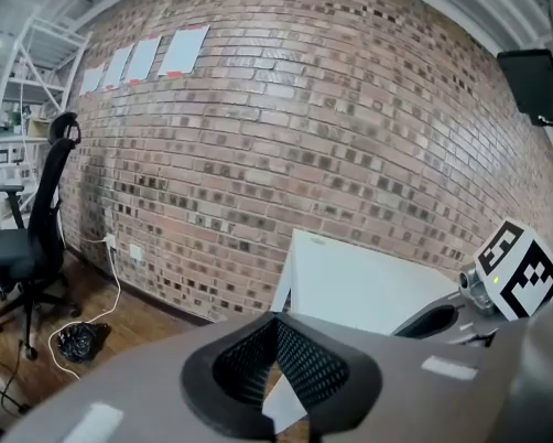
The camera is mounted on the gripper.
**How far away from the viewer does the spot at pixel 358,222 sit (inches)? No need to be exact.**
26

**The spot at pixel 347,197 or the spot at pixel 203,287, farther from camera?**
spot at pixel 203,287

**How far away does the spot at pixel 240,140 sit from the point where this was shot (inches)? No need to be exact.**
25

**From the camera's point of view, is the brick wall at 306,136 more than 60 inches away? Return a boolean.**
False

